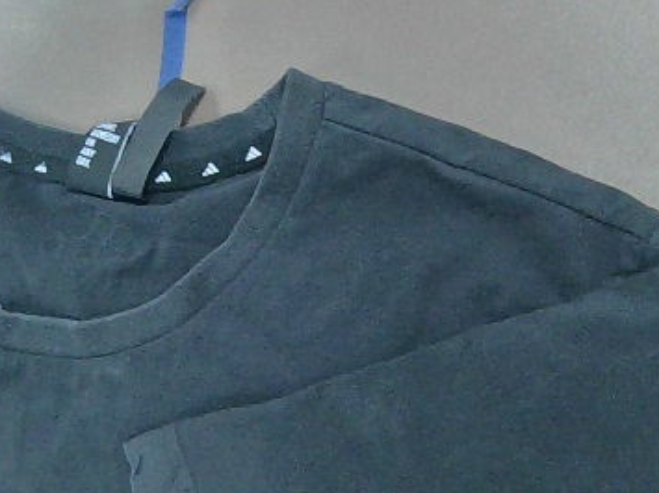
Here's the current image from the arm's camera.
Query: So how far away from us is the spot at pixel x=374, y=328 in this picture?
Result: Its depth is about 31.6 cm.
Query: So how far away from us is the collar at pixel x=103, y=277 in this picture?
Result: Its depth is about 34.8 cm.
Query: So how far away from us is the spot at pixel x=78, y=390 in this picture?
Result: Its depth is about 33.9 cm.
Query: So how far away from us is the spot at pixel x=296, y=456 in this picture?
Result: Its depth is about 31.0 cm.
Query: So how far away from us is the spot at pixel x=130, y=136 in this picture?
Result: Its depth is about 35.3 cm.
Query: So how far away from us is the spot at pixel x=652, y=358 in this picture?
Result: Its depth is about 28.7 cm.
